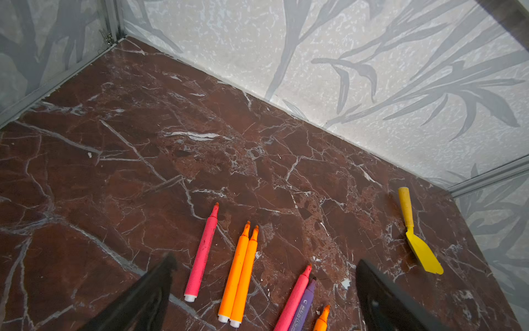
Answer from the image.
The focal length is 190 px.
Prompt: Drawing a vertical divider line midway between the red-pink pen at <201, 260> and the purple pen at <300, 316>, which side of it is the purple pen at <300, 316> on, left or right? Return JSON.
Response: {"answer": "right"}

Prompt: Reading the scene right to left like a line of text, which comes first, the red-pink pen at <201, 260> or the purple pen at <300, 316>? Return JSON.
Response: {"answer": "the purple pen"}

